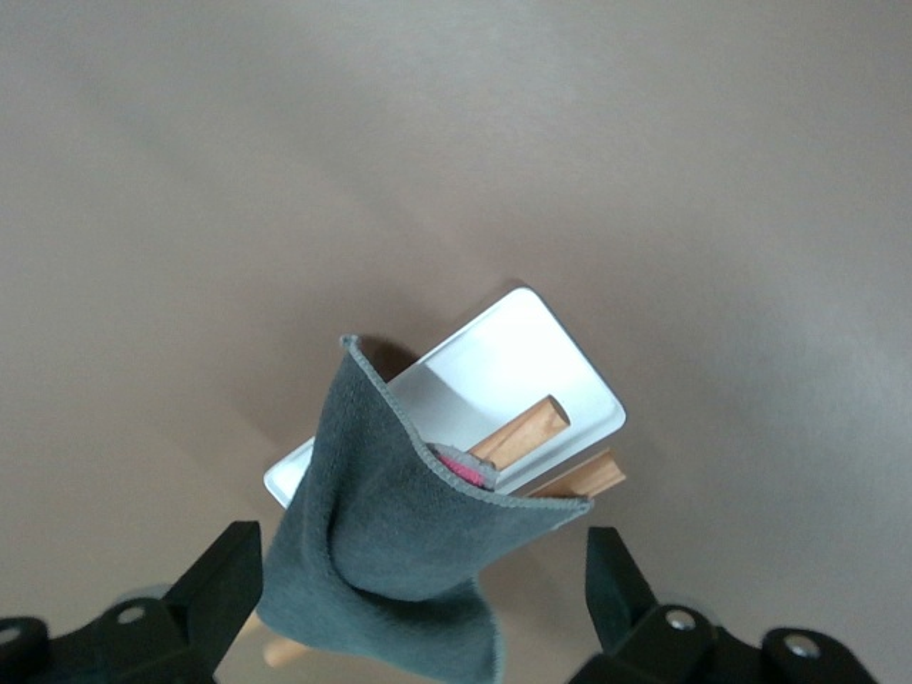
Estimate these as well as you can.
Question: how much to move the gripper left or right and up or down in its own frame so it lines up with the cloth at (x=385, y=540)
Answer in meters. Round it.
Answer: 0.02 to the left, then 0.03 down

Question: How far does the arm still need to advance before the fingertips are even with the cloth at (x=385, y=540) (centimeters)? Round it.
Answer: 7

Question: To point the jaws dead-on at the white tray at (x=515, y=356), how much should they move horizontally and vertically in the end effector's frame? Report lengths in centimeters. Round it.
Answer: 4 to the right, then 4 up

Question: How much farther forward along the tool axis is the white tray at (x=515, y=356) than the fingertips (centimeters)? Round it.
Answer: 18

